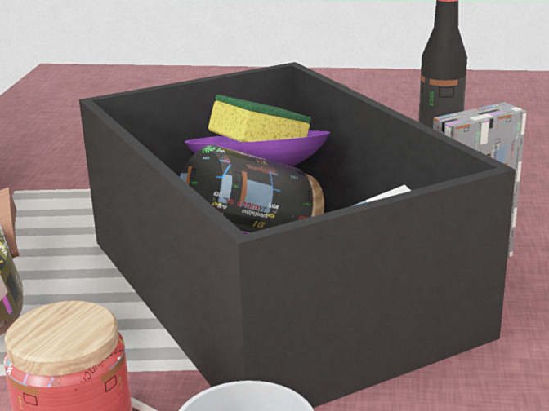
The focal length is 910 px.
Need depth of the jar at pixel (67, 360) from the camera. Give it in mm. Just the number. 612
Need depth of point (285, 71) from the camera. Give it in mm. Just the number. 1049
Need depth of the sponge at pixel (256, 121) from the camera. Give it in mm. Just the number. 891
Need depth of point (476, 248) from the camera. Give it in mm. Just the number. 771
